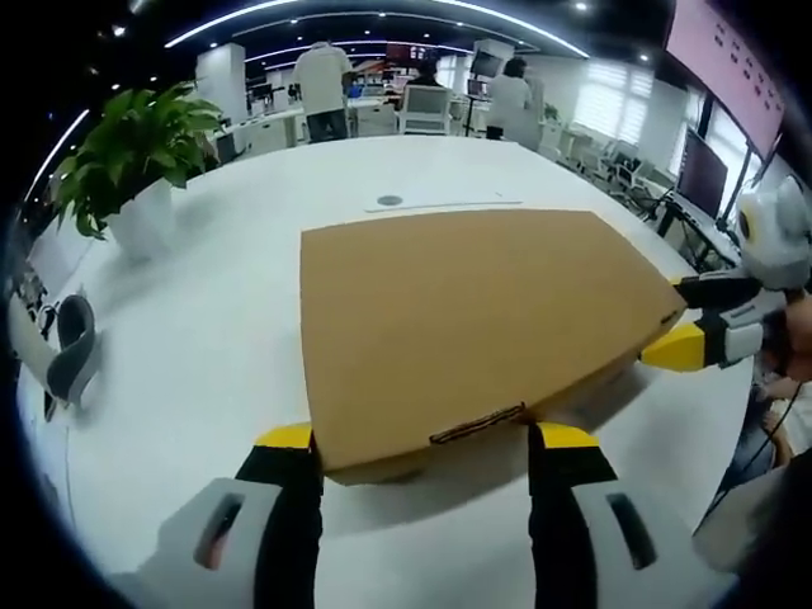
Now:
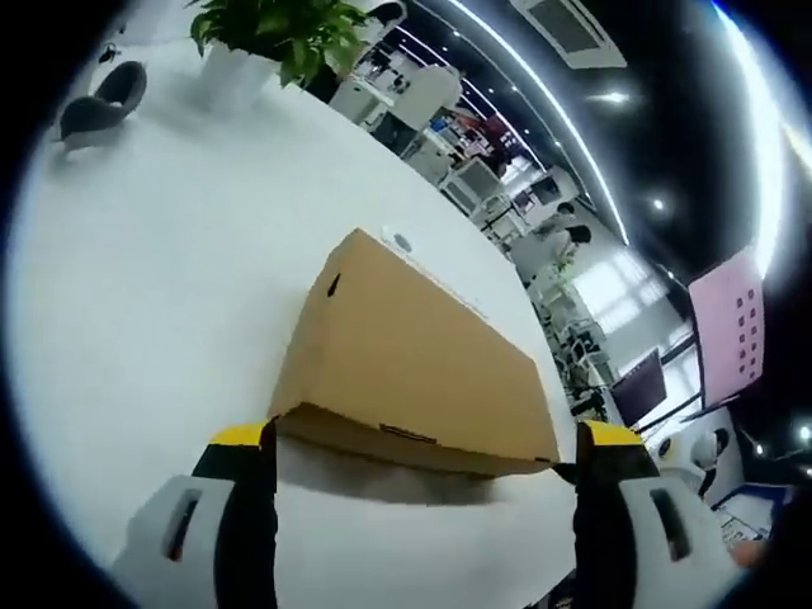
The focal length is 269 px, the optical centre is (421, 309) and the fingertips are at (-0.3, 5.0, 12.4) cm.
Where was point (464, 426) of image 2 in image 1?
[558, 348]
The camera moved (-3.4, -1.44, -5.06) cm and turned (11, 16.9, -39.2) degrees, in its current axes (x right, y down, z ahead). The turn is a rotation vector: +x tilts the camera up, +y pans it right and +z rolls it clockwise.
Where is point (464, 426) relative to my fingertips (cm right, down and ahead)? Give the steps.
Same point in image 1: (558, 348)
Lens distortion: small
With the camera's turn undone = (558, 348) rotated by (-11, -16.9, 39.2) degrees = (410, 447)
Shift in x = 410 − 464 = -54 px
Pixels from centre = 410 − 421 = -11 px
Depth = (focal length × move right − pixels from centre × move ahead) ÷ shift = (269 × (-3.4) − (-11) × (-5.06)) ÷ (-54) = (-914.6 − 55.66) ÷ (-54) = -970.26 ÷ (-54) = 18.0 cm
Right of the camera ≈ 3.1 cm
Down from the camera ≈ 8.5 cm
From the fingertips = (right, down, depth) − fingertips = (3.1, 8.5, 18.0) − (-0.3, 5.0, 12.4) = (3.4, 3.5, 5.6) cm
Between the fingers? no
